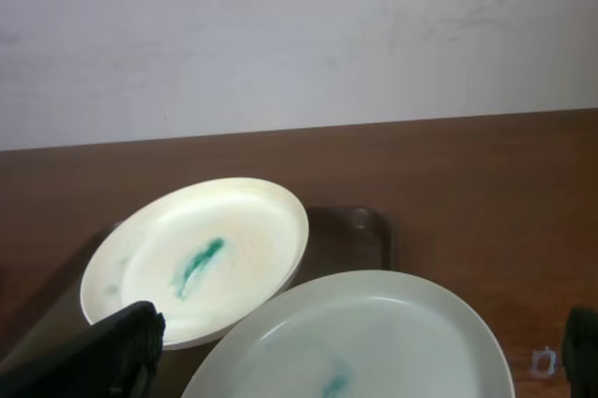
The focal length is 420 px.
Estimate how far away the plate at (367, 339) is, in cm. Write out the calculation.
Real span ≈ 17.1 cm
Opposite edges: (223, 338), (494, 338)
Span in pixels = 494 - 223 = 271 px
Distance from the camera = focal length * real span / span in pixels = 420 * 17.1 / 271 = 26.5 cm
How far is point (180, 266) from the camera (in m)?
0.366
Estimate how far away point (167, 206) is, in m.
0.414
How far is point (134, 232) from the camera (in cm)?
38.9
